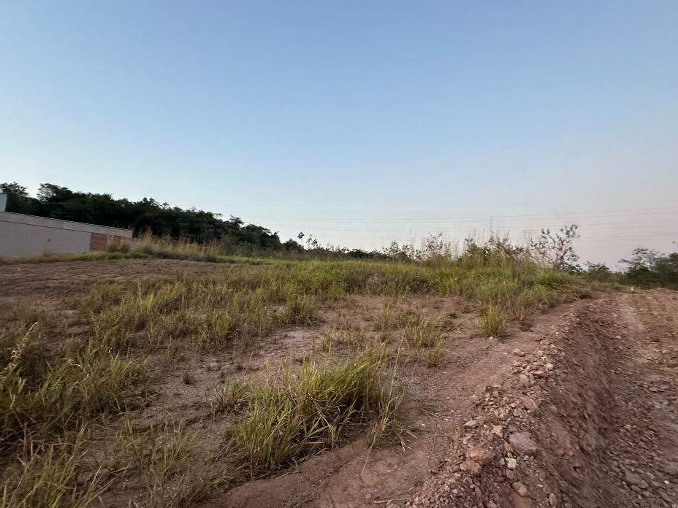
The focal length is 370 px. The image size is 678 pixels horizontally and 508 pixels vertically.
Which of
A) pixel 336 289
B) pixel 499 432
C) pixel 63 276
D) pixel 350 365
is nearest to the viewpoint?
pixel 499 432

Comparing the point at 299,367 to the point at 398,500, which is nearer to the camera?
the point at 398,500

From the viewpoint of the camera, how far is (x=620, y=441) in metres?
2.31

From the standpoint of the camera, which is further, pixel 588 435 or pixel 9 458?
pixel 588 435

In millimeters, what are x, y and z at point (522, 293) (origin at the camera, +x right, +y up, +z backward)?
(2689, -591, -5414)

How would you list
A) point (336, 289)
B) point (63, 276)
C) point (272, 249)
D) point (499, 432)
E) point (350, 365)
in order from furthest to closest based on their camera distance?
point (272, 249), point (63, 276), point (336, 289), point (350, 365), point (499, 432)

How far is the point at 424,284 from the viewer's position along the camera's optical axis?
674 centimetres

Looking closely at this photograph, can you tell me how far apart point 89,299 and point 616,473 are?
5.35 metres

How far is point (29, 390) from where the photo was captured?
7.46ft

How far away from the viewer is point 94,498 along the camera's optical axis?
149 centimetres

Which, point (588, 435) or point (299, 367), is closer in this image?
point (588, 435)

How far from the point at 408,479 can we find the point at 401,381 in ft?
3.42

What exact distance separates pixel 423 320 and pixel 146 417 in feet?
8.63

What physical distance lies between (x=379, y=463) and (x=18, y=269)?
9.14m

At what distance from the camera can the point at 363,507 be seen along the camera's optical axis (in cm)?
154

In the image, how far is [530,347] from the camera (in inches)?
136

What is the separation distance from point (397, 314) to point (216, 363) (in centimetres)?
214

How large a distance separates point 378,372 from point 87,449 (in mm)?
1679

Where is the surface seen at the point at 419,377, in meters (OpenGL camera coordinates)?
(0.61, -0.94, -2.82)

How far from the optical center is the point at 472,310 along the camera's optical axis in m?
4.87

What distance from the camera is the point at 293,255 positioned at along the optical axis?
15645mm

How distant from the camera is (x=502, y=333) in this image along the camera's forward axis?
148 inches

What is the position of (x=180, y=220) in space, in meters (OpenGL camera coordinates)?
(-14.39, 3.05, -34.32)
